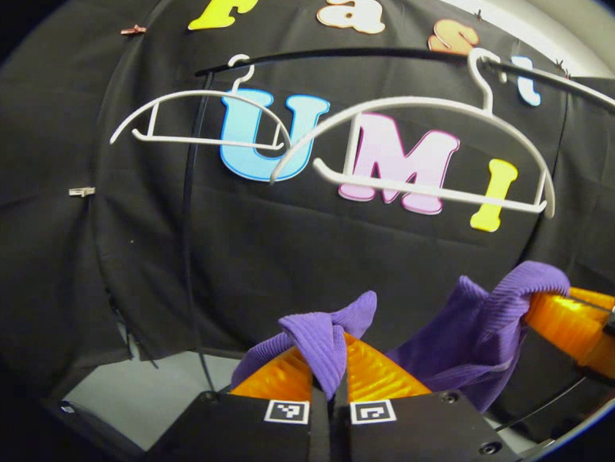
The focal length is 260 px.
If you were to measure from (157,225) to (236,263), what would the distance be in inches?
13.35

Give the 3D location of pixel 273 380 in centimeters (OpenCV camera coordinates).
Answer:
(-1.6, 7.4, 9.2)

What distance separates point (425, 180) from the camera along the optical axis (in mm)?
704

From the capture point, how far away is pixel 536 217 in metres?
0.769

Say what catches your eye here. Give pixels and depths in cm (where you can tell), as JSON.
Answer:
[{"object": "black rail", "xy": [378, 52], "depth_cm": 18.7}, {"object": "purple ribbed garment", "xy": [473, 329]}]

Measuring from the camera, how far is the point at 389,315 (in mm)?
885

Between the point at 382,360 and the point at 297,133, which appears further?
the point at 297,133

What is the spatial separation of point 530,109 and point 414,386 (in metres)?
1.182

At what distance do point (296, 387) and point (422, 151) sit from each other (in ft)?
2.527

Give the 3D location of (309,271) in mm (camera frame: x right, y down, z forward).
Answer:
(5, 147, 809)

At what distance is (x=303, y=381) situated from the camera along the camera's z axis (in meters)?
0.092

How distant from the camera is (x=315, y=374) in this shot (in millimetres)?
93

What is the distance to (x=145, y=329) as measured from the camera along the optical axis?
911 millimetres

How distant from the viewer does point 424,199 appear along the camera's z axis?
2.362 ft

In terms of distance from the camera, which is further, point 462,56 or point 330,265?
point 330,265

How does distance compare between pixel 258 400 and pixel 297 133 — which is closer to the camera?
pixel 258 400

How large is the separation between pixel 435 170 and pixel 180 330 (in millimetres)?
1240

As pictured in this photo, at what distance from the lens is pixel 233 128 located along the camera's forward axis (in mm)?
672
